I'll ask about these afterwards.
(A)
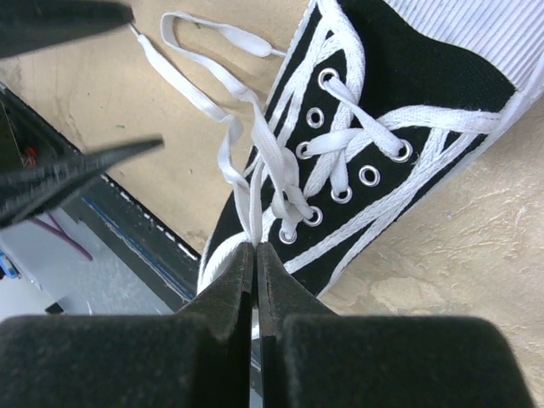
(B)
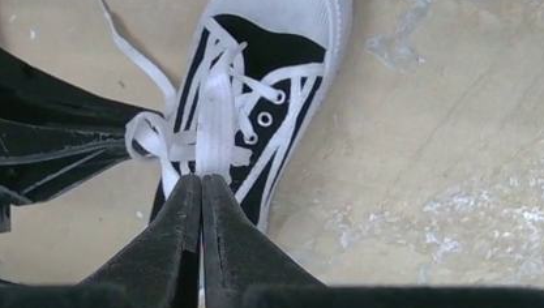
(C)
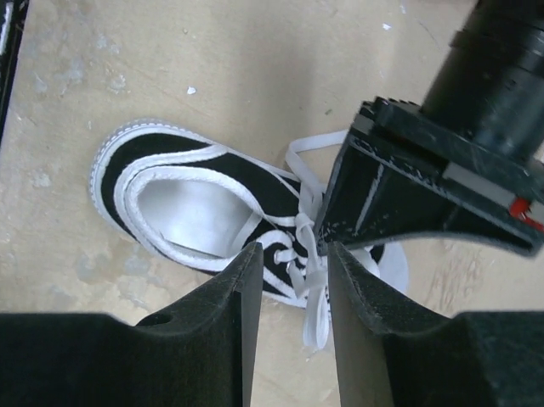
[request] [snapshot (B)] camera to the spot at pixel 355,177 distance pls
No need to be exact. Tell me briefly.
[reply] 392 millimeters, roughly.
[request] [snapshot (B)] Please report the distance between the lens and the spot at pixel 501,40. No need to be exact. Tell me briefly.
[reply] I'd estimate 346 millimeters.
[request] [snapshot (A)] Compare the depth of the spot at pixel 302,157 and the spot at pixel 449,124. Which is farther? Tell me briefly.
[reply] The farther one is the spot at pixel 302,157.
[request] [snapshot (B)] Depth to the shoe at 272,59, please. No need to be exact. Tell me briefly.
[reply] Somewhere near 336 millimeters.
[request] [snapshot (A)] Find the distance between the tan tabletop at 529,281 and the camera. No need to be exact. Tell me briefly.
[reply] Estimated at 177 millimeters.
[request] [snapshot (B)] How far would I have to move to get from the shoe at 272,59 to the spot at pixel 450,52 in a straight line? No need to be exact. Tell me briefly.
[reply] About 109 millimeters, straight-line.
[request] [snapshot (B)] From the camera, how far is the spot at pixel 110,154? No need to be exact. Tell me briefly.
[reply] Maybe 288 millimeters.
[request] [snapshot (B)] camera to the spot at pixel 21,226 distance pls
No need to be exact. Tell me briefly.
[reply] It's about 480 millimeters away.
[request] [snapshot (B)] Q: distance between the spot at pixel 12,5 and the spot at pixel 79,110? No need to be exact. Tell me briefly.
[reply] Estimated: 213 millimeters.
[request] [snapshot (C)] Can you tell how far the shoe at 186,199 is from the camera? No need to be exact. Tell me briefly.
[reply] 227 millimeters from the camera.
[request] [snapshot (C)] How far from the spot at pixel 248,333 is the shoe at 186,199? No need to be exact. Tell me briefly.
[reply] Straight line: 138 millimeters.
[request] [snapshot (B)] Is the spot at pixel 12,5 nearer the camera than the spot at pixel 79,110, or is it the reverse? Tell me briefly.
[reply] It's the spot at pixel 79,110.
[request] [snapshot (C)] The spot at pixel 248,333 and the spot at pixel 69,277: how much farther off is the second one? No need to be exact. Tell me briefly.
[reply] 148 millimeters behind.
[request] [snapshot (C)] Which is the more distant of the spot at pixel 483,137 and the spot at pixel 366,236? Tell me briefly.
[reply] That's the spot at pixel 366,236.
